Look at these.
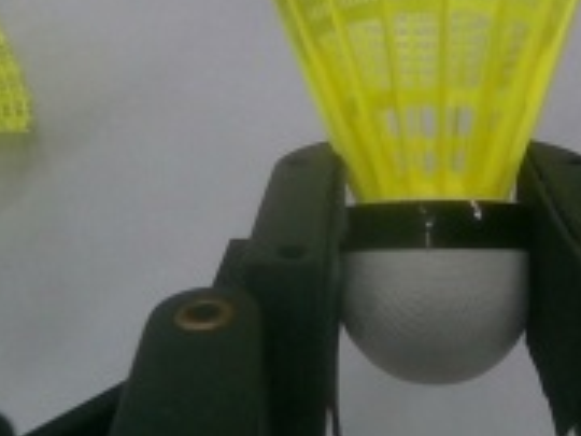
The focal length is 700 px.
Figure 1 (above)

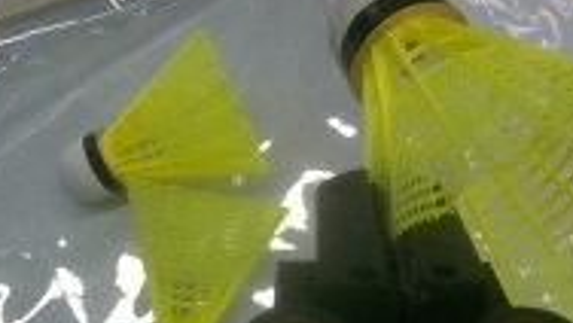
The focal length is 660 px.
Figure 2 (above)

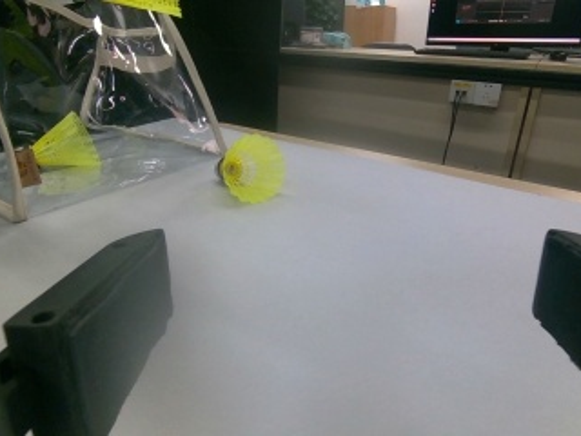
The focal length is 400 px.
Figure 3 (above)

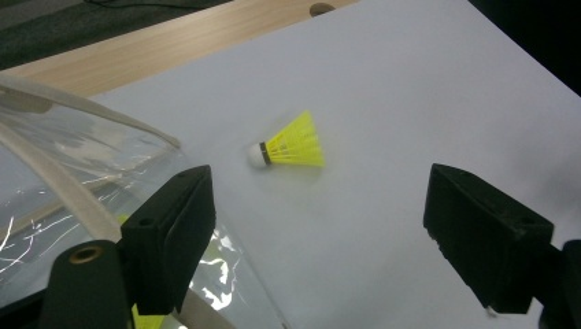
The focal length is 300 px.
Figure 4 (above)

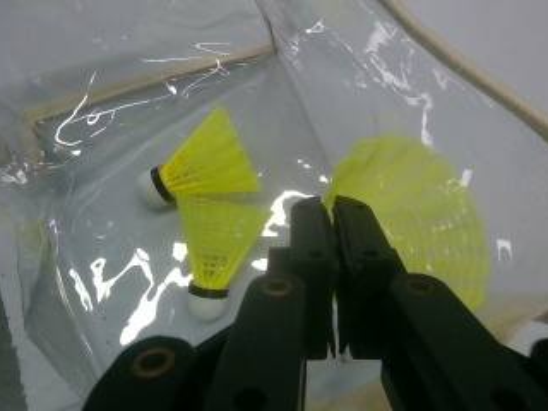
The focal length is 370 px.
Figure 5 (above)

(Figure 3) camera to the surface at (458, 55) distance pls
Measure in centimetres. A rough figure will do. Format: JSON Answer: {"result_cm": 136}
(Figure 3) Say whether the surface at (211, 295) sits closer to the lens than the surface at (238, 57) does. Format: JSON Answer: {"result": true}
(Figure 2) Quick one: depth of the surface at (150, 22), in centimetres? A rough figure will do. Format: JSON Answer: {"result_cm": 31}
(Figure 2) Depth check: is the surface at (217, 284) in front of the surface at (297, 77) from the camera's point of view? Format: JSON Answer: {"result": true}
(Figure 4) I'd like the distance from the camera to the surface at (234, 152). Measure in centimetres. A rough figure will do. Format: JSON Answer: {"result_cm": 34}
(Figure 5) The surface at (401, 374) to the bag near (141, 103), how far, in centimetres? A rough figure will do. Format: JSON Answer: {"result_cm": 28}
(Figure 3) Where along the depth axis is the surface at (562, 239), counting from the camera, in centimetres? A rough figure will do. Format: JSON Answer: {"result_cm": 7}
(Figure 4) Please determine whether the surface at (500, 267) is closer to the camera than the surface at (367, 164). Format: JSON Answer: {"result": true}
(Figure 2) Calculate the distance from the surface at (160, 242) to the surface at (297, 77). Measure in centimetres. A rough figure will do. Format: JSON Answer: {"result_cm": 11}
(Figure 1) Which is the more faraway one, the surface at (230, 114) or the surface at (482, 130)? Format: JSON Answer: {"result": "surface at (230, 114)"}
